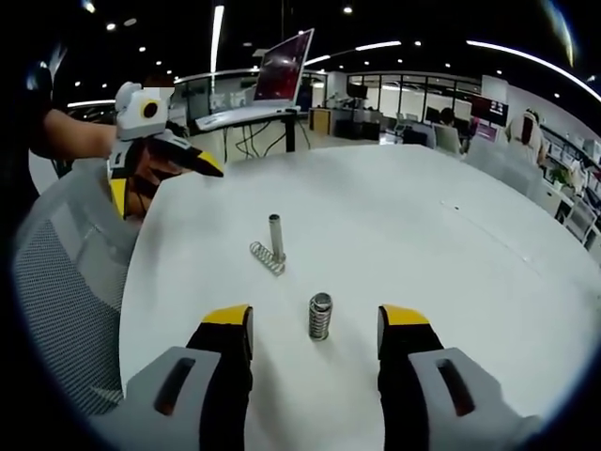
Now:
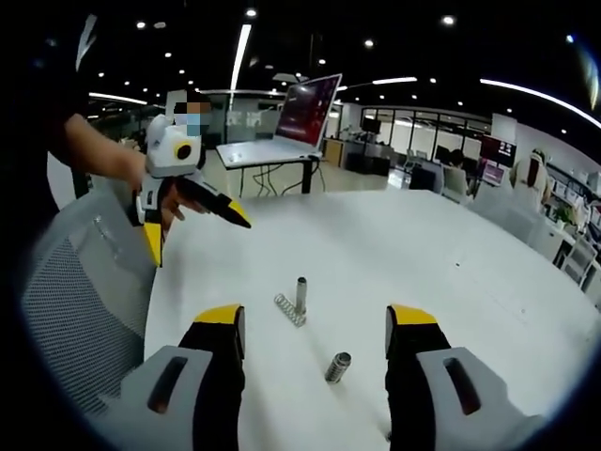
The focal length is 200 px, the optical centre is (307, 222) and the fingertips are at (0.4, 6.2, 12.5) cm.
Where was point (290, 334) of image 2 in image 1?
[269, 284]
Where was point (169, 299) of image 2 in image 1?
[146, 263]
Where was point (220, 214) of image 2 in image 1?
[192, 169]
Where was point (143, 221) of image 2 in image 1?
[110, 179]
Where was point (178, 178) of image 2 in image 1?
[148, 140]
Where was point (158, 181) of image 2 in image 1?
[127, 144]
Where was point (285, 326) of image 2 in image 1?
[263, 276]
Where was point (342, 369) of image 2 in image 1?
[323, 318]
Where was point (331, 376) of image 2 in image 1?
[313, 330]
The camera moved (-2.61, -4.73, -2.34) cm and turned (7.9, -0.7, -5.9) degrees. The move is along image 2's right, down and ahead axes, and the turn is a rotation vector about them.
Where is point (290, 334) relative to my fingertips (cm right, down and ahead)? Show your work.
In image 1: (269, 284)
Lens distortion: large, but it has little effect on this depth
Without the rotation = (269, 284) rotated by (-7.9, 0.7, 5.9) degrees = (262, 311)
Shift in x = 262 - 290 = -28 px
Pixels from centre = 262 - 307 = -45 px
Depth = (focal length * move right - pixels from centre * move ahead) / shift = (200 * (-2.61) - (-45) * (-2.34)) / (-28) = (-522 - 105.3) / (-28) = -627.3 / (-28) = 22.4 cm
Right of the camera: about -2.2 cm
Down from the camera: about 14.2 cm
From the fingertips = (right, down, depth) - fingertips = (-2.2, 14.2, 22.4) - (0.4, 6.2, 12.5) = (-2.6, 8.0, 9.9) cm
If I closed now, would that point be between the fingertips? no
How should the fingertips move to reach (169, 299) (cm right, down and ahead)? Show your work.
In image 1: (146, 263)
Lens distortion: too large to triangulate
Estimated depth: about 22.4 cm
Right of the camera: about -20.2 cm
Down from the camera: about 11.3 cm
From the fingertips = (right, down, depth) - fingertips = (-20.2, 11.3, 22.4) - (0.4, 6.2, 12.5) = (-20.6, 5.1, 9.9) cm
If I closed now, would that point be between the fingertips? no
